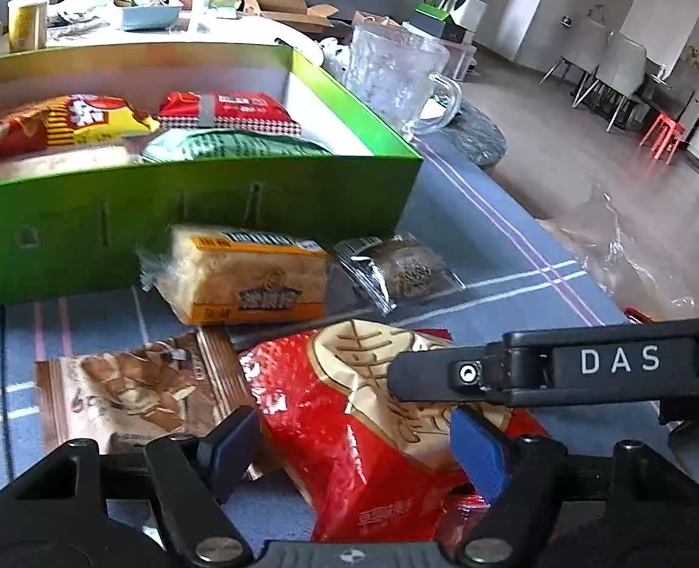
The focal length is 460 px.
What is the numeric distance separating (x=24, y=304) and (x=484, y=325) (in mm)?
243

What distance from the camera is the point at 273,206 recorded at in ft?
0.712

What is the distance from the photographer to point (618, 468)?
0.076 m

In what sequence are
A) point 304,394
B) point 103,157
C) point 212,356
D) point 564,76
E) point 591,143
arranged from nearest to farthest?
point 304,394 < point 212,356 < point 103,157 < point 591,143 < point 564,76

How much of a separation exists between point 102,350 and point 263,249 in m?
0.084

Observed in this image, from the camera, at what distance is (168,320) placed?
19.9 cm

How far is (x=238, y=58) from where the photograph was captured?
1.101ft

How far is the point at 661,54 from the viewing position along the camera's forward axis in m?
3.722

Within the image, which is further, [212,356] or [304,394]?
[212,356]

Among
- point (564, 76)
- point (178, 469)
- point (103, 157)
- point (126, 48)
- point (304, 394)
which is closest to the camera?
point (178, 469)

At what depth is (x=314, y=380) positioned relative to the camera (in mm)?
143

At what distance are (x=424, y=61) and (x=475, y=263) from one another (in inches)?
6.79

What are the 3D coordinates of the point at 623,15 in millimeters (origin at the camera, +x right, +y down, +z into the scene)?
(3060, -3078, 3830)

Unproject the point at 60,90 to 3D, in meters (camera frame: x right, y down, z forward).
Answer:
(-0.219, -0.151, 0.277)

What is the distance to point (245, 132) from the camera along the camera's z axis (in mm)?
242

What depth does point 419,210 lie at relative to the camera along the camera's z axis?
323 millimetres

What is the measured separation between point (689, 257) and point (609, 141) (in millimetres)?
1436

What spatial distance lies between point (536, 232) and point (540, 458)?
299mm

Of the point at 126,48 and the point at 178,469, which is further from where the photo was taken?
the point at 126,48

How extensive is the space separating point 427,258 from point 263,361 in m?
0.131

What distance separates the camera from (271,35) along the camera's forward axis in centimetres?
92.6

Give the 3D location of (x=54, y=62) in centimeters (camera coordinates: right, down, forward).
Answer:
(-21.9, -16.9, 26.1)

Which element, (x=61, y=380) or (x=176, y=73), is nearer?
(x=61, y=380)
